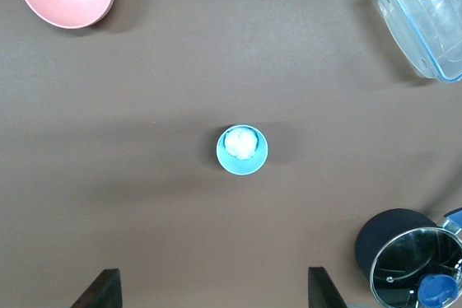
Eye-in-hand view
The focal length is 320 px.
Question: If the end effector wanted to touch the blue cup seen at (237, 166), how should it shift along each of its own axes? Reply in plain English.
Answer: Your fingertips get to the blue cup seen at (237, 166) if you move the hand 0.015 m right, 0.002 m up and 0.352 m forward.

